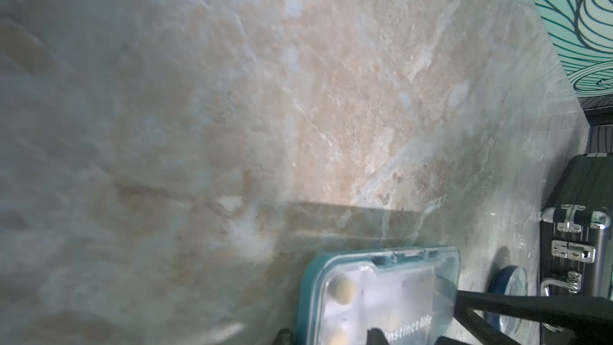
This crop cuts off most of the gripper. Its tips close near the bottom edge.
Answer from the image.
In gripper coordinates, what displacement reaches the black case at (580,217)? 33.1 centimetres to the right; 6.2 centimetres down; 19.9 centimetres forward
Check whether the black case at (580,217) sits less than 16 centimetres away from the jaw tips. no
